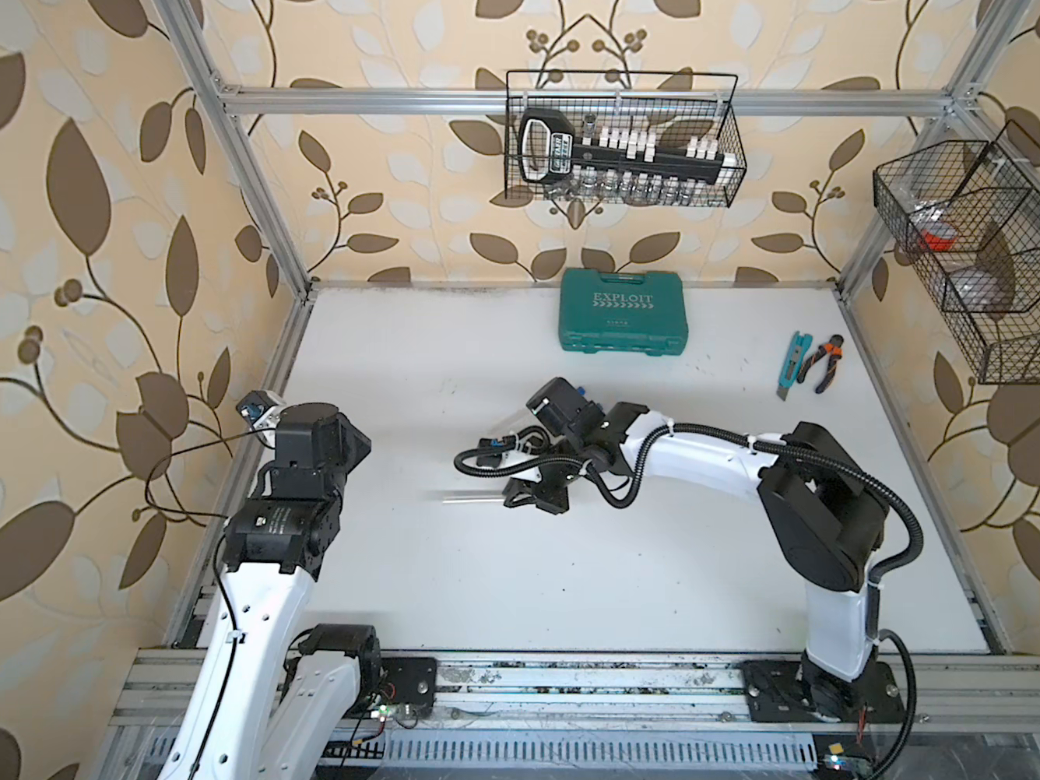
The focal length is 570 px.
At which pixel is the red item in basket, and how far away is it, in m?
(939, 235), 0.821 m
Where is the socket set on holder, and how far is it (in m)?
(548, 141), 0.847 m
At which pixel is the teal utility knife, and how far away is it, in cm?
(792, 358), 109.5 cm
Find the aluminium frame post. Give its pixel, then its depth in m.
(957, 101), 0.910 m
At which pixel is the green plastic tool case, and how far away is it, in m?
(644, 310), 1.125 m
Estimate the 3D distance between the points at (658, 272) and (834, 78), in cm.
46.6
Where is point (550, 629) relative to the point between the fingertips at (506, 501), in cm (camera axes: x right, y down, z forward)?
6.5, 16.7, -4.8
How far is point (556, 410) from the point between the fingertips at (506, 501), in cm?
21.2
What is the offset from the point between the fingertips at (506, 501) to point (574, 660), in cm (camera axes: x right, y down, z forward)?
9.8, 19.7, -7.2
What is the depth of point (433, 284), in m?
1.25
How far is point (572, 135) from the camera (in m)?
0.84
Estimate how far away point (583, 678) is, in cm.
76.8
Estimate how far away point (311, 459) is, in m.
0.55
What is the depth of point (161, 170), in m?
0.83
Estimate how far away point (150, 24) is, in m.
0.81
